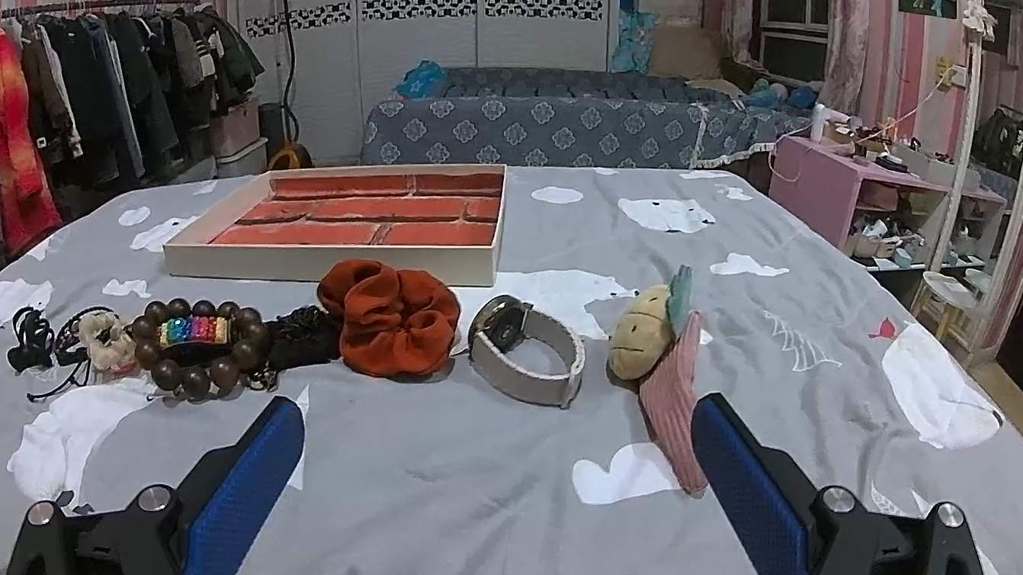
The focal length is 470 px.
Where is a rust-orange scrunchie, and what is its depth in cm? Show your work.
Location: (392, 329)
Opposite edges: (374, 376), (395, 269)
Size in the image = sqrt((395 - 374)^2 + (376 - 269)^2) = 109 px
Real size ≈ 6.7 cm
Depth = focal length * real size / size in the image = 470 * 6.7 / 109 = 28.9 cm
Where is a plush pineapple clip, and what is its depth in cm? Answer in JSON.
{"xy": [655, 348], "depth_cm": 24.7}
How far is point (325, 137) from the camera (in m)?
3.56
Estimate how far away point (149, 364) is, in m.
0.23
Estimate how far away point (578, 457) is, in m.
0.22
